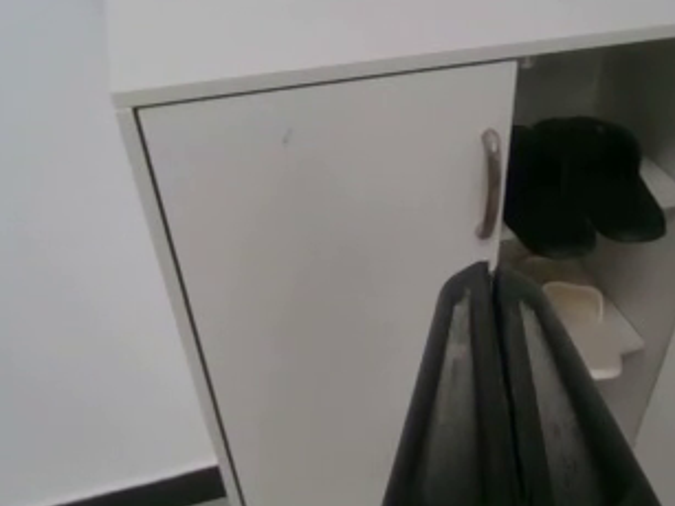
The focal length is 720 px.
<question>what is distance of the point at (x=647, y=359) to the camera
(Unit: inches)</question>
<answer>Depth: 35.9 in.</answer>
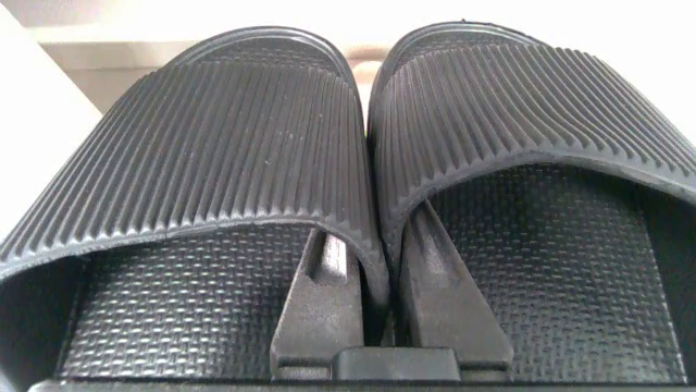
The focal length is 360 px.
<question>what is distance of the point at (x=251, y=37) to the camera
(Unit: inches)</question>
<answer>Depth: 6.6 in.</answer>
